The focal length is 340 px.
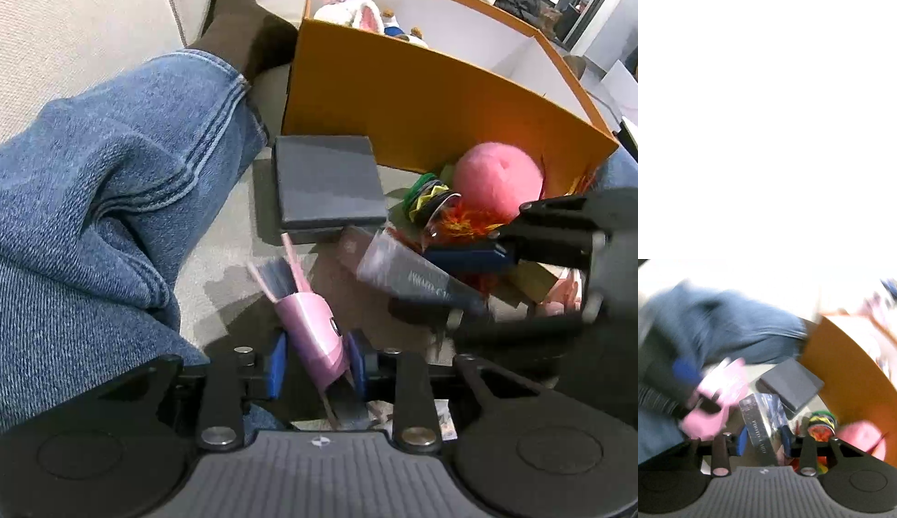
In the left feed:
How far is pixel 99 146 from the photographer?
0.100 metres

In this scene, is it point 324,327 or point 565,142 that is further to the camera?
point 565,142

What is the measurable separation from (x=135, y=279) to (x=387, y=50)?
183 mm

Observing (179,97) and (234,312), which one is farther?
(234,312)

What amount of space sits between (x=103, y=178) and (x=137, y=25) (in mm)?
248

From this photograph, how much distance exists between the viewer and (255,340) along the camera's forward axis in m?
0.208

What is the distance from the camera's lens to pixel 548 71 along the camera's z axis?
28.8 cm

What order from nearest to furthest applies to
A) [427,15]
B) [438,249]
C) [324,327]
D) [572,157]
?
[324,327] < [438,249] < [572,157] < [427,15]

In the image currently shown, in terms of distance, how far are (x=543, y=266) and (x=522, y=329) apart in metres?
0.115

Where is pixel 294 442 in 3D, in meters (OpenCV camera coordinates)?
(-0.005, 0.036, 0.060)

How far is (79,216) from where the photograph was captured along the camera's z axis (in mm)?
89

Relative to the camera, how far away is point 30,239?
7.7 cm

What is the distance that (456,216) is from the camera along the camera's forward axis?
0.230m

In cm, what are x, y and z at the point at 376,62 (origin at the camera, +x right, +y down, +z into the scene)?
(3.6, -12.2, 18.6)

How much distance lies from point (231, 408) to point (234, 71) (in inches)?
9.49

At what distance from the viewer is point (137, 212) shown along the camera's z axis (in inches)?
4.89

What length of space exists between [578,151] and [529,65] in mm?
188

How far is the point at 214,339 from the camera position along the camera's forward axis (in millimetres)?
203

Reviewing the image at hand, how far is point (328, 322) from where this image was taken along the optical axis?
144mm

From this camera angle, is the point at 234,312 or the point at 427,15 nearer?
the point at 234,312

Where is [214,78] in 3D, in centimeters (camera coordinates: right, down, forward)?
(-7.1, -12.2, 20.3)

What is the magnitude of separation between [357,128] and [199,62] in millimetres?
127

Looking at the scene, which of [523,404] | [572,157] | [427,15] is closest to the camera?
[523,404]
